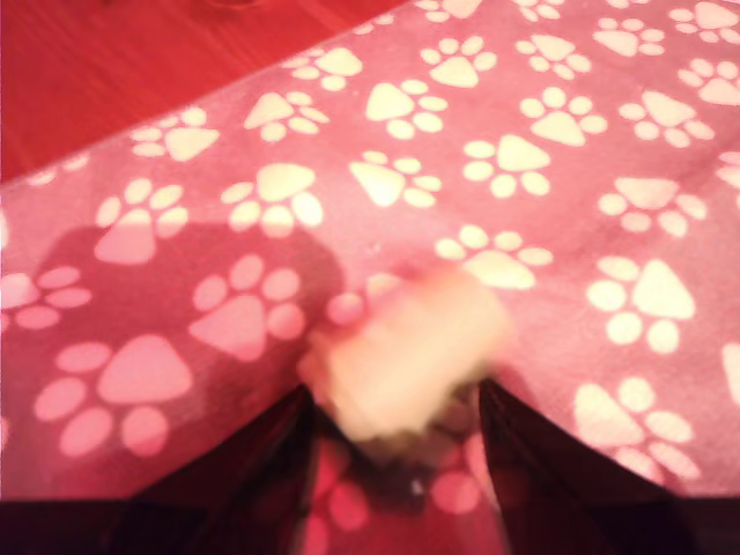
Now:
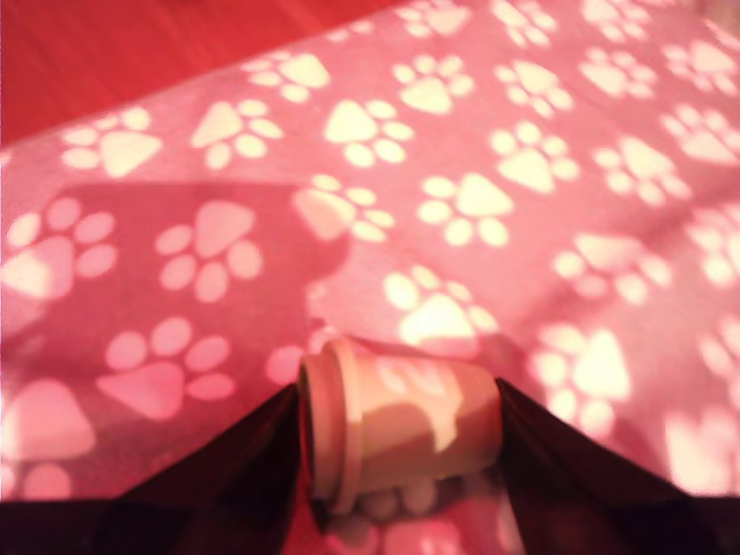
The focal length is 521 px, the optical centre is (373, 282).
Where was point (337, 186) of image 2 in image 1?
[384, 159]
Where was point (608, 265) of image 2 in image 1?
[649, 203]
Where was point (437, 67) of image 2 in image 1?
[461, 47]
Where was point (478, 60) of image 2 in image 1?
[497, 38]
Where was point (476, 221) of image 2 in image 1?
[518, 175]
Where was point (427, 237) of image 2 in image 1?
[474, 193]
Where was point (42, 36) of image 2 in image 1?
[97, 55]
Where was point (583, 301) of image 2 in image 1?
[630, 235]
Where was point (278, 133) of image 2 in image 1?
[324, 118]
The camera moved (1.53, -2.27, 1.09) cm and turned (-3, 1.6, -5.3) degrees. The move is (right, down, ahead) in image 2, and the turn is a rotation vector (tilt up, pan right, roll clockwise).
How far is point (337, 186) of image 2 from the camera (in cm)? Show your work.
Match in image 1: (384, 159)
Lens distortion: small
Without the rotation = (384, 159) rotated by (3, -1.6, 5.3) degrees = (382, 131)
Shift in y = 131 - 186 = -55 px
Pixels from centre = 131 - 282 = -151 px
Depth = (focal length * move down - pixels from centre * move ahead) / shift = (521 * (-2.27) - (-151) * 1.09) / (-55) = (-1182.67 - (-164.59)) / (-55) = -1018.08 / (-55) = 18.5 cm
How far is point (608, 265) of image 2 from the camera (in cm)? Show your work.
Match in image 1: (649, 203)
Lens distortion: small
Without the rotation = (649, 203) rotated by (3, -1.6, 5.3) degrees = (640, 201)
Shift in y = 201 - 265 = -64 px
Pixels from centre = 201 - 282 = -81 px
Depth = (focal length * move down - pixels from centre * move ahead) / shift = (521 * (-2.27) - (-81) * 1.09) / (-64) = (-1182.67 - (-88.29)) / (-64) = -1094.38 / (-64) = 17.1 cm
